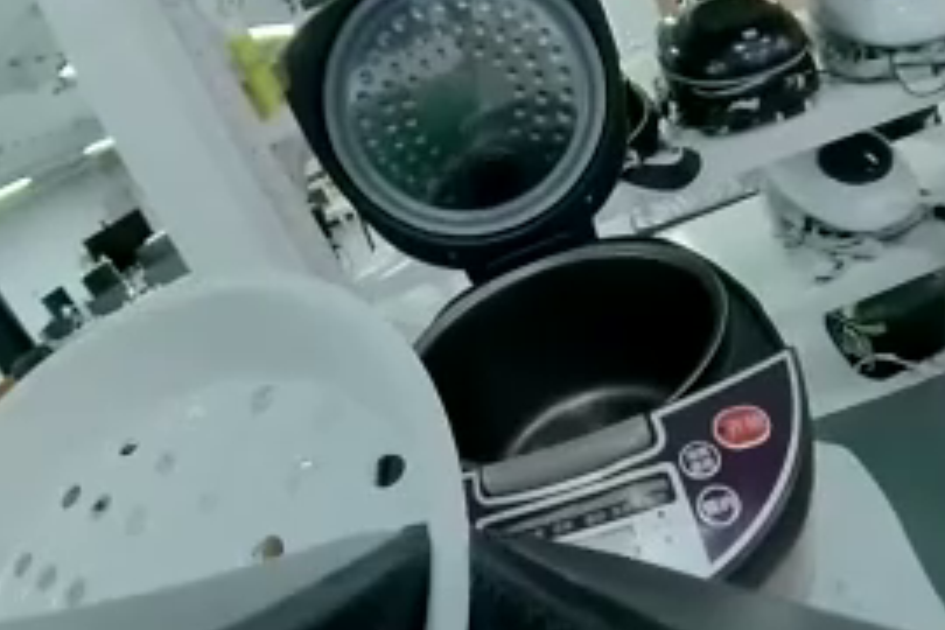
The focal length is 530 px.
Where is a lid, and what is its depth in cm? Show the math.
Pixel: (453, 92)
Opposite edges: (319, 160), (615, 53)
Apparent span = sqrt((615 - 319)**2 + (160 - 53)**2) = 315 px
Actual span ~ 26.5 cm
Distance from the camera = focal length * actual span / apparent span = 530 * 26.5 / 315 = 44.6 cm
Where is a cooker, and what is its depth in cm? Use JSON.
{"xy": [624, 400], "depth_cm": 46.5}
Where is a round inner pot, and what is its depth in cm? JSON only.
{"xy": [579, 344], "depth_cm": 46.5}
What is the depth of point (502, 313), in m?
0.46
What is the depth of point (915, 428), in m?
1.01
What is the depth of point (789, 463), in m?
0.18
